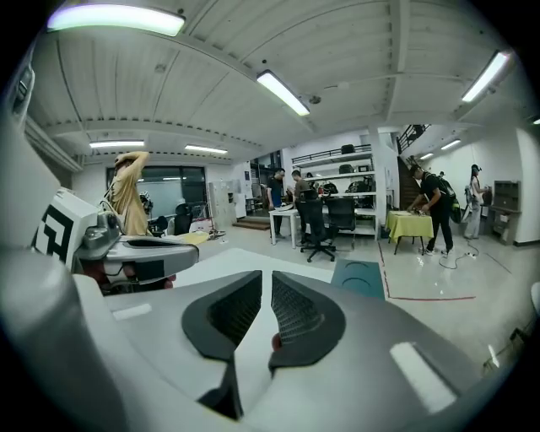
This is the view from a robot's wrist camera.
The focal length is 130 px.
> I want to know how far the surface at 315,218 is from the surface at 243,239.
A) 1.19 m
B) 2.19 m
B
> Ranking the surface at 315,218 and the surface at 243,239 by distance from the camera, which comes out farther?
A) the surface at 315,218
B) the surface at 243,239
B
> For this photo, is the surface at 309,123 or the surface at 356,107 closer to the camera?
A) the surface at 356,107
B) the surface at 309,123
A
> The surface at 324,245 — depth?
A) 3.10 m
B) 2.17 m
B
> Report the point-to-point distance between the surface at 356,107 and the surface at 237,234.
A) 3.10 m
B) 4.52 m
B
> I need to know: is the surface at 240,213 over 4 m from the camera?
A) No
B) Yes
B
